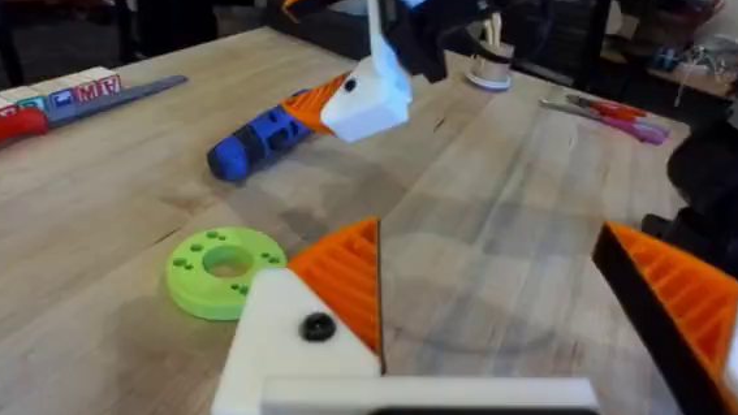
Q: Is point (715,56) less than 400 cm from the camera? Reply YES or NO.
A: YES
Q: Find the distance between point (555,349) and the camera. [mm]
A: about 366 mm
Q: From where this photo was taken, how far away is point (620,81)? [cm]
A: about 171.0 cm
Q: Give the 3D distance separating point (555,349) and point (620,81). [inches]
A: about 65.0 in
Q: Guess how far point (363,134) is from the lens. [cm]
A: about 33.6 cm
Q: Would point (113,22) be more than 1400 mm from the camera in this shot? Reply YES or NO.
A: YES
